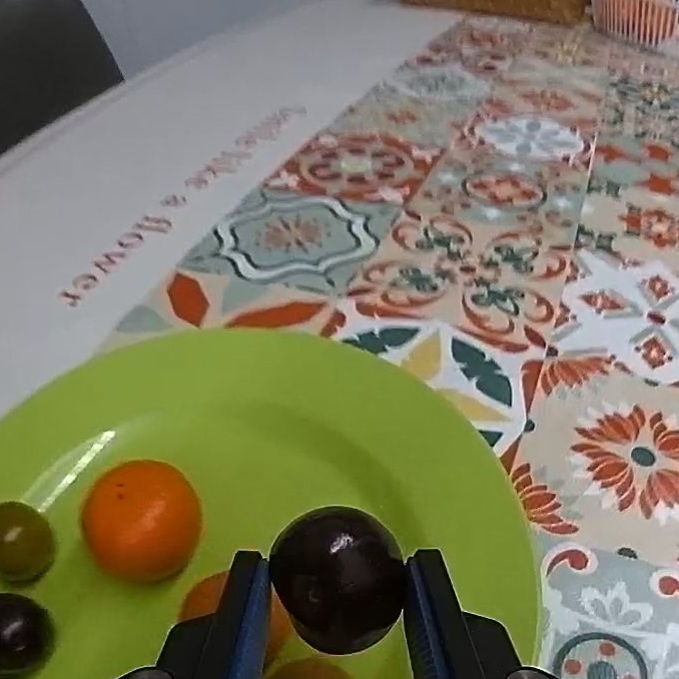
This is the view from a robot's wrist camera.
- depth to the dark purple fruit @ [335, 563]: 0.114m.
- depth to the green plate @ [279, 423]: 0.230m.
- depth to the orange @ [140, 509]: 0.178m.
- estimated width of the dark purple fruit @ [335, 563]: 0.025m.
